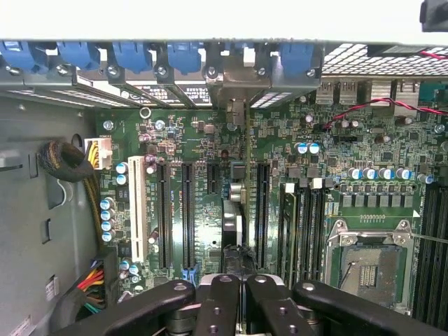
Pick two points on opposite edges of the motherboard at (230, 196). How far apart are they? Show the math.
Physical size ~ 27.4 cm
Opposite edges: (101, 187), (423, 211)
Apparent size = sqrt((423 - 101)**2 + (211 - 187)**2) = 323 px
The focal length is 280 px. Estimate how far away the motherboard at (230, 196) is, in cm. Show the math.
Distance from the camera = focal length * physical size / apparent size = 280 * 27.4 / 323 = 23.8 cm
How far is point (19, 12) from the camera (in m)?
0.070
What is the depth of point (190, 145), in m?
0.224
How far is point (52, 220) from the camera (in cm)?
17.8
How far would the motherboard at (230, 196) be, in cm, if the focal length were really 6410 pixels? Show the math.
Distance from the camera = focal length * physical size / apparent size = 6410 * 27.4 / 323 = 543.8 cm
